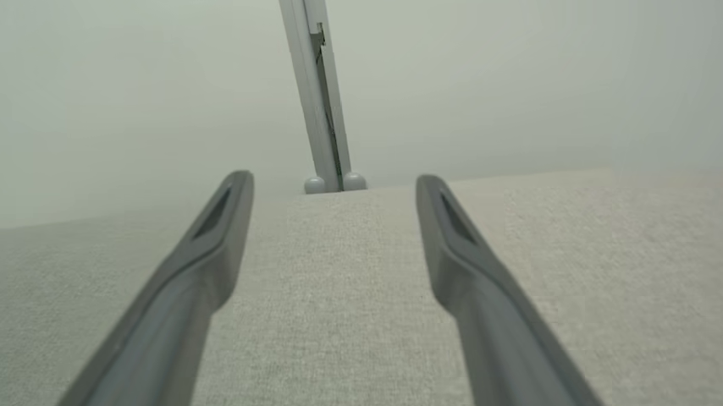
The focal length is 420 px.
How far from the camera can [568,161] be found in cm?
68.5

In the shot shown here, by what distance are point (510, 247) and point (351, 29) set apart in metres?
0.425

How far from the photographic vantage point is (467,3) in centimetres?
56.9

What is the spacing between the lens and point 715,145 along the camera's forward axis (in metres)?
0.656

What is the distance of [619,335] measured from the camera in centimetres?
23.9

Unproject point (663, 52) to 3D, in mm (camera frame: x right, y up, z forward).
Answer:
(437, 217, 590)

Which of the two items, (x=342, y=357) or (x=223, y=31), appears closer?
(x=342, y=357)

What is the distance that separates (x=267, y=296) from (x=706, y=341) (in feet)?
0.849

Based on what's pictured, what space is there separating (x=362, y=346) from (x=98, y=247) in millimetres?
297

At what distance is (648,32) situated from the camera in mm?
577

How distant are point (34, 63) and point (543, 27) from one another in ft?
2.697

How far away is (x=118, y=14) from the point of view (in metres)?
0.599

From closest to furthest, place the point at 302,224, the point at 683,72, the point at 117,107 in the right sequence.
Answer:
the point at 302,224 → the point at 683,72 → the point at 117,107

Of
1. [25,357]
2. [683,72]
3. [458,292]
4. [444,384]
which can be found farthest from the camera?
[683,72]

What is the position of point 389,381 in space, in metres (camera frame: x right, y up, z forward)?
(0.015, -0.094, 0.230)

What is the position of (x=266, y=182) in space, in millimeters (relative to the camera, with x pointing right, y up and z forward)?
(-172, 38, 738)

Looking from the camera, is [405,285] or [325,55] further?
[325,55]

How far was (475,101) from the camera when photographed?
2.109 feet

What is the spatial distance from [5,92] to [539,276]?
2.894 feet

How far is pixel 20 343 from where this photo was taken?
282 millimetres

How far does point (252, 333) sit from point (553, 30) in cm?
57.3

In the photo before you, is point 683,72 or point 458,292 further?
point 683,72

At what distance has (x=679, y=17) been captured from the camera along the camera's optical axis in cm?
56.4
